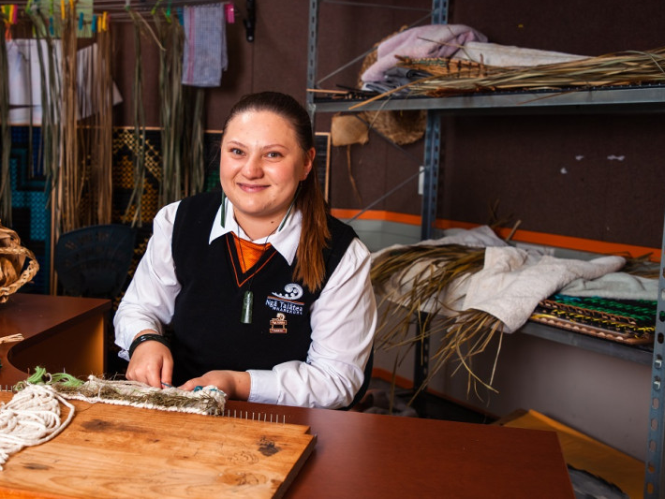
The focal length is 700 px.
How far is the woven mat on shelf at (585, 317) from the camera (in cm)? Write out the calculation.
Opposite edges: (531, 314), (655, 324)
True size: about 36.7 cm
Apparent size = sqrt((655 - 531)^2 + (324 - 314)^2) = 124 px
Depth = focal length * true size / apparent size = 700 * 36.7 / 124 = 207.2 cm
